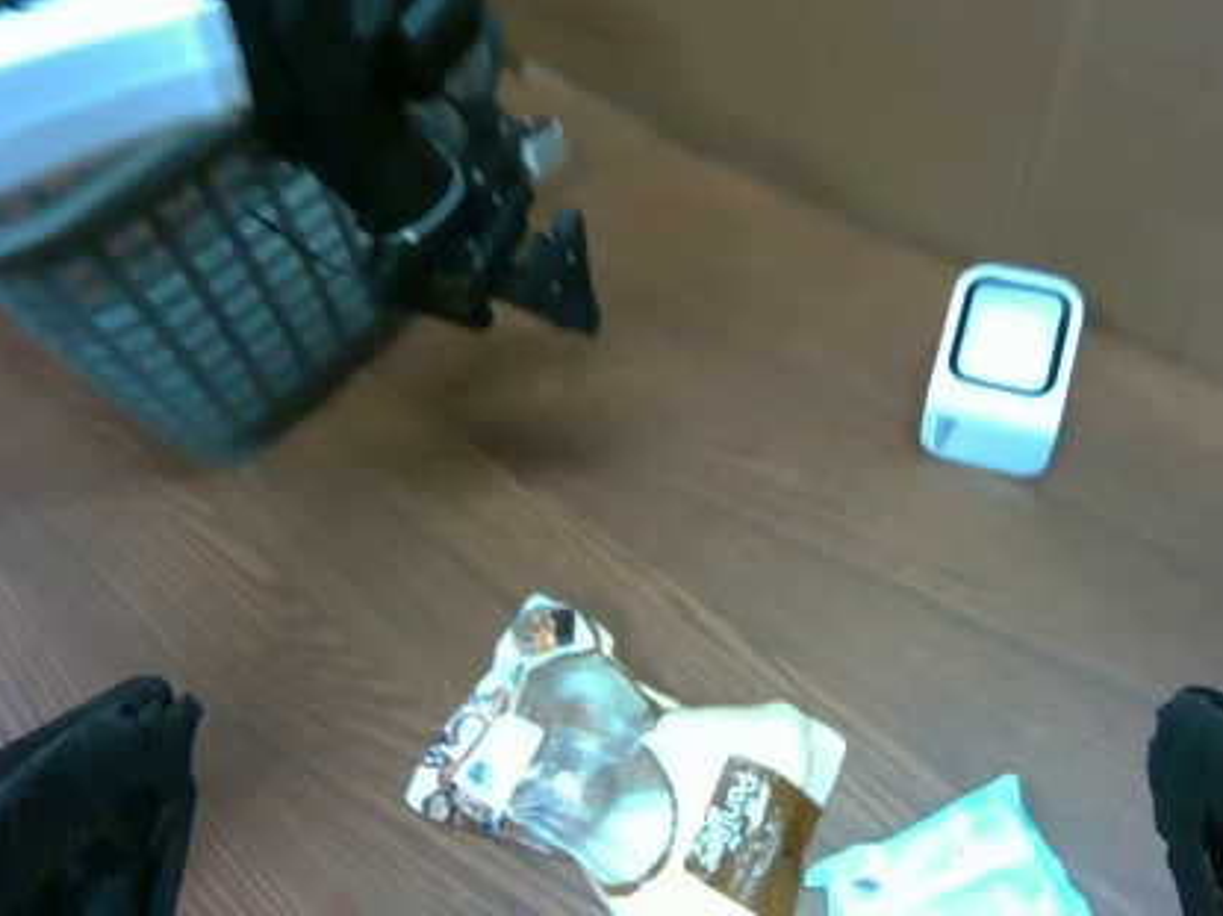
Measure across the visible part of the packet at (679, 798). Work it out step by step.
Real span ≈ 21.4 cm
Edges: (468, 705), (802, 853)
Apparent span = √((802 − 468)² + (853 − 705)²) = 365 px
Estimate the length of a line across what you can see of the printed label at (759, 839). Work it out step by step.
Real span ≈ 6.0 cm
Edges: (704, 814), (803, 859)
Apparent span = √((803 − 704)² + (859 − 814)²) = 109 px
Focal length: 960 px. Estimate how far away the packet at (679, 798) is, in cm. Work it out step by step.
Distance from the camera = focal length × real span ÷ apparent span = 960 × 21.4 ÷ 365 = 56.3 cm
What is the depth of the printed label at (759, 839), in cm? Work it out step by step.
Distance from the camera = focal length × real span ÷ apparent span = 960 × 6.0 ÷ 109 = 52.8 cm
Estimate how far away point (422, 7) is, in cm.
48.1
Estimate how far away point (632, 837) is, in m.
0.529
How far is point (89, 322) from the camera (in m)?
0.583
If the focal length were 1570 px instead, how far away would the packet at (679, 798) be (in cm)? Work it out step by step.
Distance from the camera = focal length × real span ÷ apparent span = 1570 × 21.4 ÷ 365 = 92.0 cm
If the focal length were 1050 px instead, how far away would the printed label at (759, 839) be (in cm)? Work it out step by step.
Distance from the camera = focal length × real span ÷ apparent span = 1050 × 6.0 ÷ 109 = 57.8 cm
